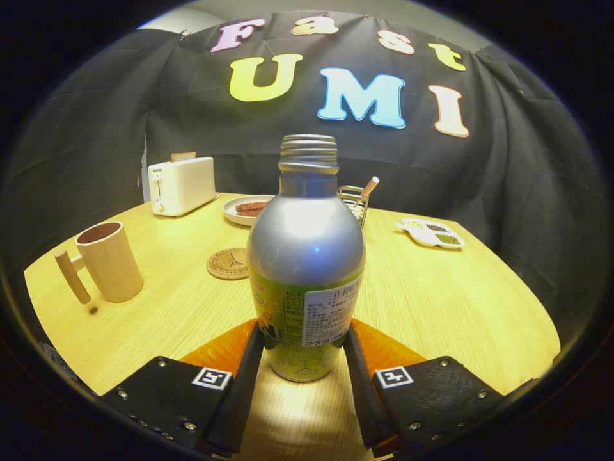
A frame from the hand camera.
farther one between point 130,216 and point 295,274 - Point 130,216.
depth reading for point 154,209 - 49.1 cm.
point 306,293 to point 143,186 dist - 125.1 cm.
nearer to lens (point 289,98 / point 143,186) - Point 289,98.
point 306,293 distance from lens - 8.5 cm.
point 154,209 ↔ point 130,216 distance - 16.1 cm.
